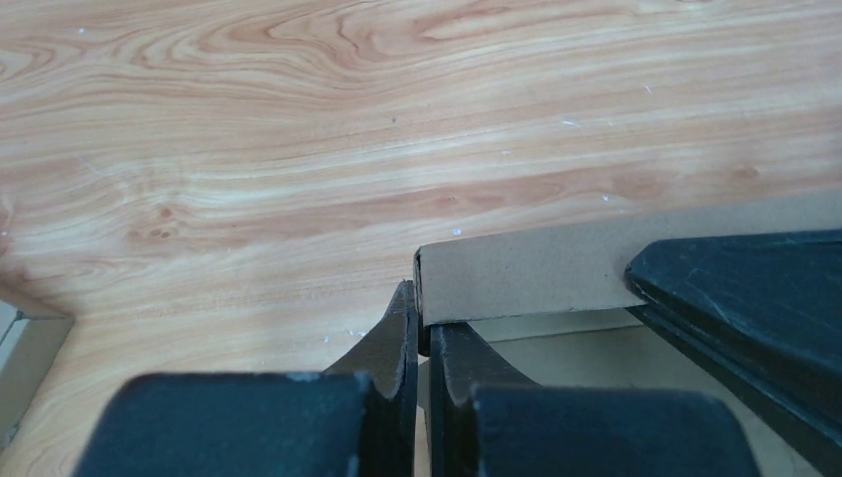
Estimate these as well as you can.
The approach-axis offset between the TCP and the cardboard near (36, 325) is 0.7 centimetres.
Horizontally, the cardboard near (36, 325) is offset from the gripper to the left.
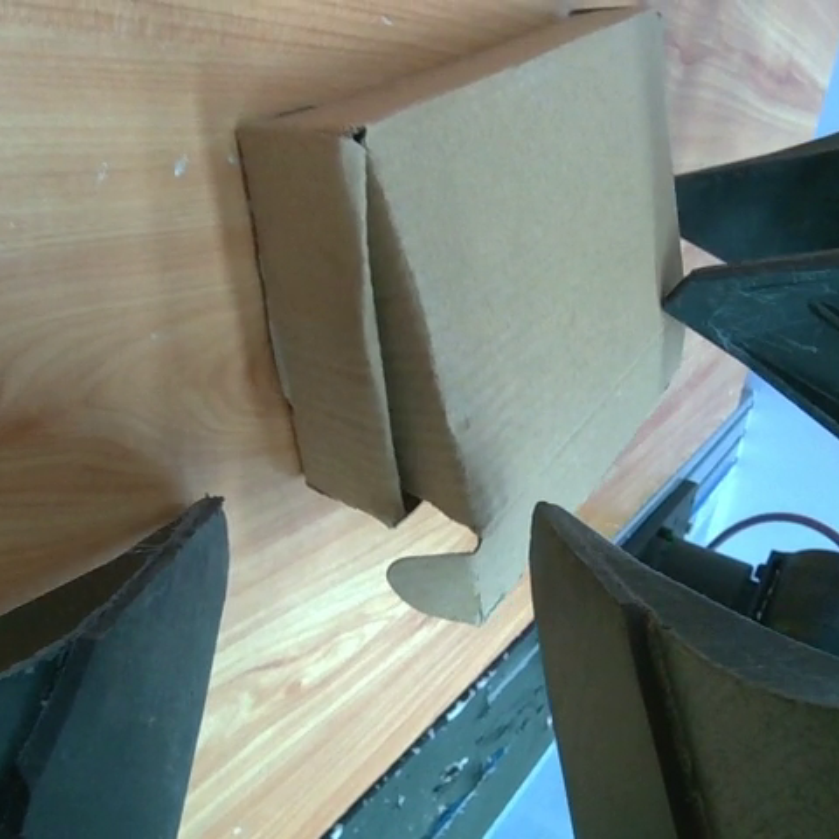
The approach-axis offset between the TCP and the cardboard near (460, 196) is 4.0 centimetres.
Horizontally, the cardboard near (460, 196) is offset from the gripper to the right.
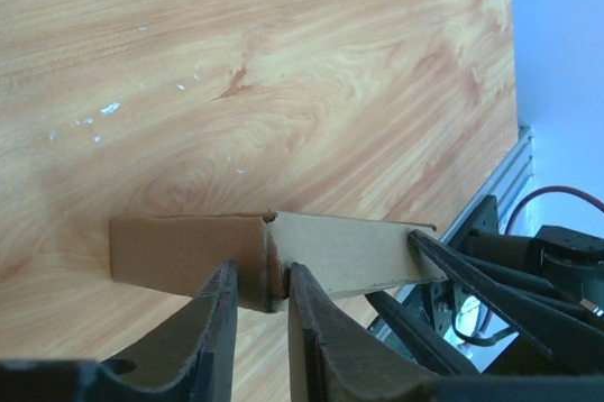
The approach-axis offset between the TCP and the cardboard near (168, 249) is 1.7 centimetres.
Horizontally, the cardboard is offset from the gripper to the left.
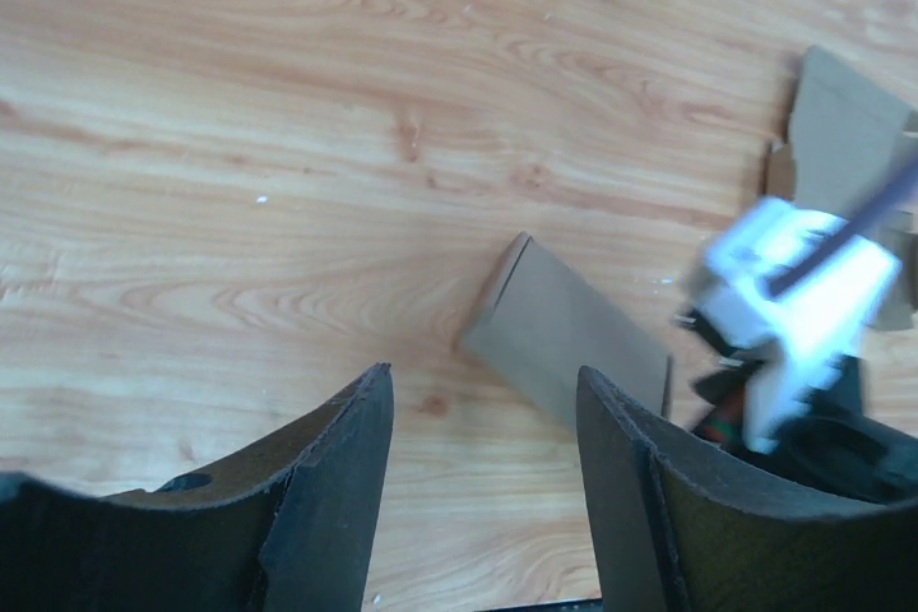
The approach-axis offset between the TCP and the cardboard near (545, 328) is 12.1 centimetres.
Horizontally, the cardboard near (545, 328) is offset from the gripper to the right.
